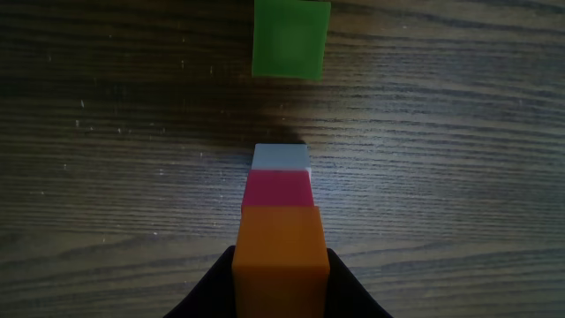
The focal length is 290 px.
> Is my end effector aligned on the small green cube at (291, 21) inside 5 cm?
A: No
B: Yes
A
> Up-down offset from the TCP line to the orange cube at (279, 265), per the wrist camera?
1.6 cm up
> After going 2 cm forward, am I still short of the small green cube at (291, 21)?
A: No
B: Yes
B
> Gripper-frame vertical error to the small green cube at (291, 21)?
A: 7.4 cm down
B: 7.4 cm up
B
